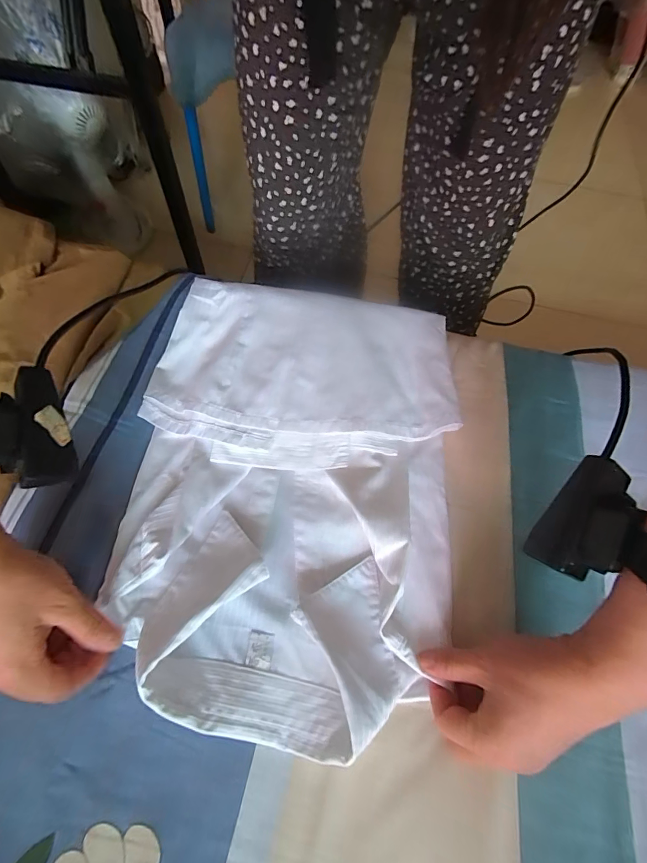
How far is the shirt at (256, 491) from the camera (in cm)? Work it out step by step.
Endpoints: (283, 290), (286, 752)
Real span ≈ 39.3 cm
Span in the image = sqrt((286 - 283)^2 + (752 - 290)^2) = 462 px
Focal length ≈ 400 px
Distance = focal length * real span / span in the image = 400 * 39.3 / 462 = 34.0 cm
